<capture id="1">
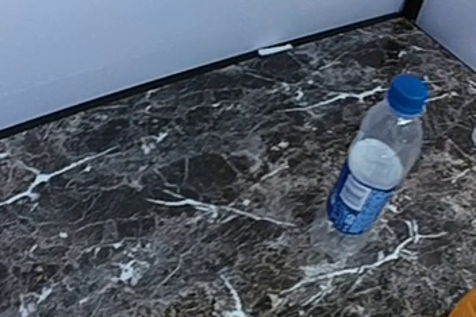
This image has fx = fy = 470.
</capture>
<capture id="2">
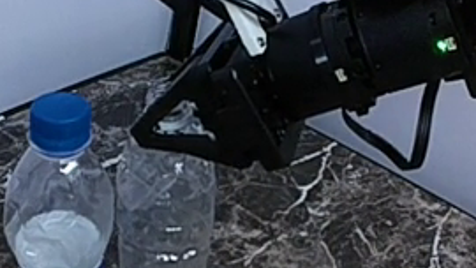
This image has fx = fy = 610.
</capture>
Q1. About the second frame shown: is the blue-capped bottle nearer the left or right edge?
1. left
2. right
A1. 1

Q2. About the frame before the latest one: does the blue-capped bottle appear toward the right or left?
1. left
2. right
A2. 2

